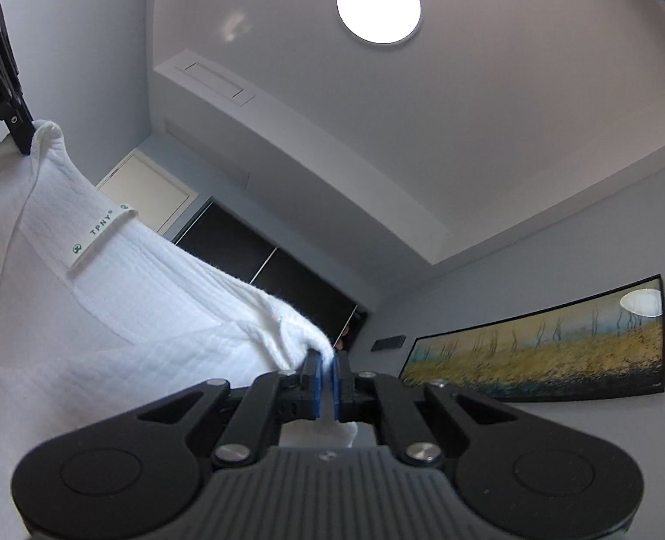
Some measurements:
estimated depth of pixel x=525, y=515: 0.1 feet.
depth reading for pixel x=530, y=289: 4.4 feet.
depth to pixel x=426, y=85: 5.0 feet.
